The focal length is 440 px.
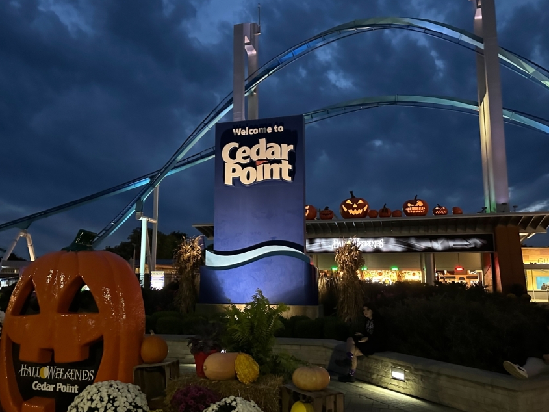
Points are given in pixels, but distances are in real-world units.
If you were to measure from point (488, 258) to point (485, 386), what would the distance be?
69.5ft

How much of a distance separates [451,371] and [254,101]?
876 inches

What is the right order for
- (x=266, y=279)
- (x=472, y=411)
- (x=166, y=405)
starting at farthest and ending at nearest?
(x=266, y=279), (x=472, y=411), (x=166, y=405)

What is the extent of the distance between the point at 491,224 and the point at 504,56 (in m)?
9.29

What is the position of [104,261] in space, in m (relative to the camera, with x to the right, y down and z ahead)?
(-1.79, 0.59, 4.56)

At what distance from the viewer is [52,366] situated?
431 cm

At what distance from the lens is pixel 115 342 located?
14.2 ft

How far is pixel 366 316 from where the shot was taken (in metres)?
7.23

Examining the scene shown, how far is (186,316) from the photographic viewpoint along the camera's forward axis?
10789 mm

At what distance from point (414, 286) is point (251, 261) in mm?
6524

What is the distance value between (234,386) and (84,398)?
4.33 ft

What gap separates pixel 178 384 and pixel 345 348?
13.2 feet

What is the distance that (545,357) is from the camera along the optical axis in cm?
547

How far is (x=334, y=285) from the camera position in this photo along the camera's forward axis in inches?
499

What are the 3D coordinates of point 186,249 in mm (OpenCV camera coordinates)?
(-2771, 1365, 13745)

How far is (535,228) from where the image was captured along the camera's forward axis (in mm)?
22517

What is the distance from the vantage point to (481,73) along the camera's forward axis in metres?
24.3

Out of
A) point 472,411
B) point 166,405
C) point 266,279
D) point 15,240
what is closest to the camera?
point 166,405

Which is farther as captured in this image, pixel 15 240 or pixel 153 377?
pixel 15 240

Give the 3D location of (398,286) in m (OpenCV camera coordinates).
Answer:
(4.45, 2.89, 15.93)

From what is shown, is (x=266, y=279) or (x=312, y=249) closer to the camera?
(x=266, y=279)

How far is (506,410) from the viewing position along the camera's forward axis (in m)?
5.10

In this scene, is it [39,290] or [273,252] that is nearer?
[39,290]
